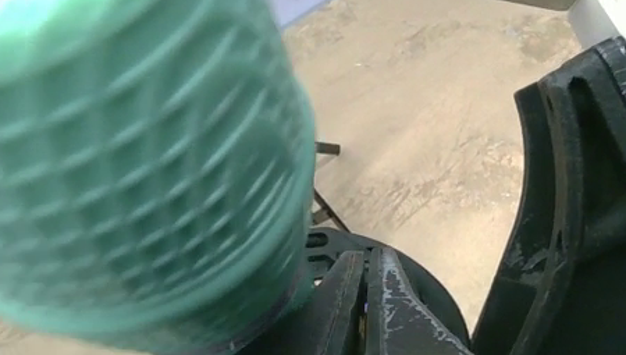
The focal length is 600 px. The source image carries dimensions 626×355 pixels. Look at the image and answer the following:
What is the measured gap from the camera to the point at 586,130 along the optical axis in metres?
0.124

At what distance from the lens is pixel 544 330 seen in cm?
13.7

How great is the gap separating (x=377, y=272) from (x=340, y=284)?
1.2cm

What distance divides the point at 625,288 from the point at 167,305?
105 mm

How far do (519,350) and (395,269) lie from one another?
0.140 feet

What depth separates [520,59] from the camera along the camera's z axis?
591 mm

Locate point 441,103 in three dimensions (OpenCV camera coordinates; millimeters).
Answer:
(128, -73, 578)

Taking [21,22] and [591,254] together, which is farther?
[591,254]

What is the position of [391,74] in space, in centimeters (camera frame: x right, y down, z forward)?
(8.5, -11.0, 63.3)

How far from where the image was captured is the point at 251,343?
0.301 ft

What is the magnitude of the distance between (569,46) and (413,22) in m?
0.188

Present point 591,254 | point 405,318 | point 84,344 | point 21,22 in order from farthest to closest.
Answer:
1. point 84,344
2. point 591,254
3. point 405,318
4. point 21,22

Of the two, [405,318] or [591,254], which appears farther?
[591,254]

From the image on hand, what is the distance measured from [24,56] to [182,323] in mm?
44

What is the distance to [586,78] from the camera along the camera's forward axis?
0.120 metres

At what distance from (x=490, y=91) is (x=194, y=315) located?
53.1 centimetres

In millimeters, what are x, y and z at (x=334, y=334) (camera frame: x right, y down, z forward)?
(4, 24, 92)

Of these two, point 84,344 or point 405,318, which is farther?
point 84,344

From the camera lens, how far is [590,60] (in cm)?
12.0

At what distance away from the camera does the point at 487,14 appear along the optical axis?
2.185 feet

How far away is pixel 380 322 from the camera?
0.319 ft

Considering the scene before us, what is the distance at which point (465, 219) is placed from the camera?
469mm

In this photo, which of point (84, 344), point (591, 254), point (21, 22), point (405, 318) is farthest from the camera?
point (84, 344)
